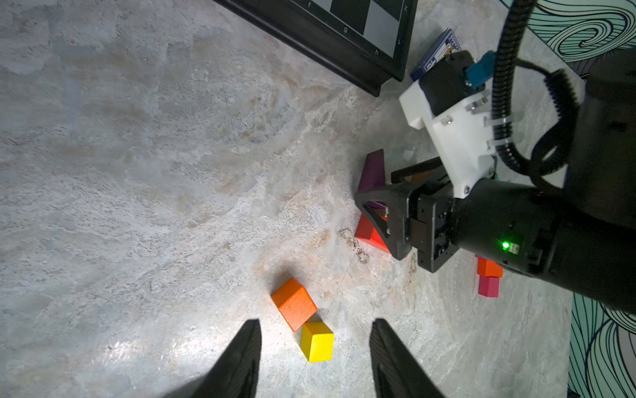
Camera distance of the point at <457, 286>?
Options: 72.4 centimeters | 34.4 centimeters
34.4 centimeters
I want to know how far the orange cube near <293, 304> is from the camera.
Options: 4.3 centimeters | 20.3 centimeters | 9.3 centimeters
20.3 centimeters
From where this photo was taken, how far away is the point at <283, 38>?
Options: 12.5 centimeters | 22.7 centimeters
22.7 centimeters
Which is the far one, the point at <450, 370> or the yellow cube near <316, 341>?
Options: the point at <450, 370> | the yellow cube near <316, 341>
the point at <450, 370>
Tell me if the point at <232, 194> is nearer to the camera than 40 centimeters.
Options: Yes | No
Yes
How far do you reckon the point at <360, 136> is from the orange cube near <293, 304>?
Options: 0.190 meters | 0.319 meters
0.190 meters
